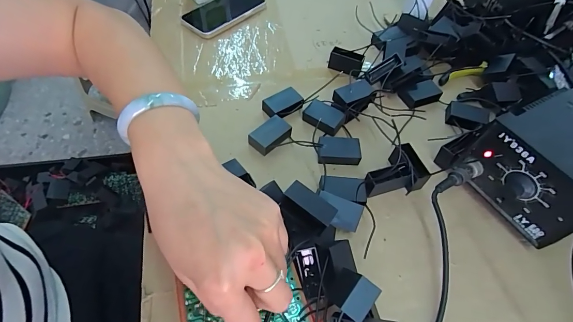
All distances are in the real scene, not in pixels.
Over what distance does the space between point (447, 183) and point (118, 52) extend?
345mm

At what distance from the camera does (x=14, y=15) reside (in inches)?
9.61

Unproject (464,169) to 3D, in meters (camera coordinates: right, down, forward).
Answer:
(0.185, 0.009, 0.335)

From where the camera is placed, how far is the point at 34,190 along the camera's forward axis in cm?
73.8

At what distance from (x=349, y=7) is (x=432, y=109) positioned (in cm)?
24.6

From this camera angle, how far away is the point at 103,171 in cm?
81.0

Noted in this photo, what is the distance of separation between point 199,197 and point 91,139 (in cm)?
133.5

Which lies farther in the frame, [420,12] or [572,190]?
[420,12]

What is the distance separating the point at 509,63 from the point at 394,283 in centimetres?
35.9

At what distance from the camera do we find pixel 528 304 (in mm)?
300

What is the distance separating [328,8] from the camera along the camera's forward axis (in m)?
0.562

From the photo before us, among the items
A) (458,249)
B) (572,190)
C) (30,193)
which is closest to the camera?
(572,190)

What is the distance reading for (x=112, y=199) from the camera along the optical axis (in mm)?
756

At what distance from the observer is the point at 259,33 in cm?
51.7

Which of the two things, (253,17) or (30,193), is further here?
(30,193)

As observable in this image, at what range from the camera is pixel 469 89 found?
0.448 metres

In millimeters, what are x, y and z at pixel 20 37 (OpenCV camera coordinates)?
(-219, -102, 249)

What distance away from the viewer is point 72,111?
1360 mm

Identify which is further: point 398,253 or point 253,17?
point 253,17

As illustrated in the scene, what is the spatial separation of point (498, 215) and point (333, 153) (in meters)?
0.190

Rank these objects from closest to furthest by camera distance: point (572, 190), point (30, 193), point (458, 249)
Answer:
point (572, 190) < point (458, 249) < point (30, 193)

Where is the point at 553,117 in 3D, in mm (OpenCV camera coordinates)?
(263, -44, 320)

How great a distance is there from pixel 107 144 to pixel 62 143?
0.569 feet
